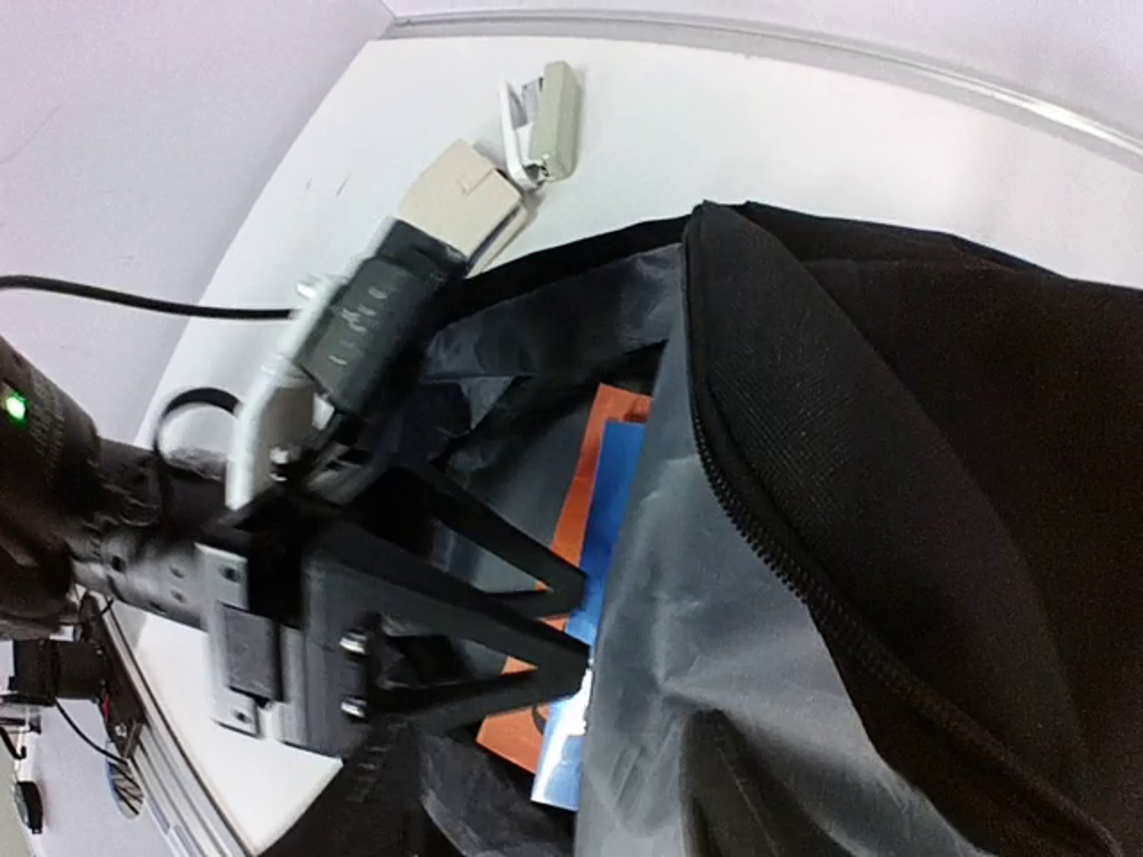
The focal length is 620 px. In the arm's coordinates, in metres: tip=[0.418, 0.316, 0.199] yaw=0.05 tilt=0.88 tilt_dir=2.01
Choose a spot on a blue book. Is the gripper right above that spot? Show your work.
Blue book: pixel (561, 757)
Where the gripper would land: (744, 664)
Gap right in the picture ~ -0.064 m
Gap up in the picture ~ -0.034 m
Picture right, in the arm's axes = (cos(yaw), sin(yaw)) = (cos(0.05), sin(0.05)) = (0.999, 0.050)
Picture up, in the arm's axes = (-sin(yaw), cos(yaw)) = (-0.050, 0.999)
Move = gap right * picture right + gap up * picture up = -0.064 * (0.999, 0.050) + (-0.034) * (-0.050, 0.999) = (-0.062, -0.037) m
New position = tip + move = (0.418, 0.316) + (-0.062, -0.037) = (0.356, 0.279) m
Distance to move = sqrt((-0.062)**2 + (-0.037)**2) = 0.072 m
Lined up (within 0.02 m)? 0.072 >= 0.02, so no
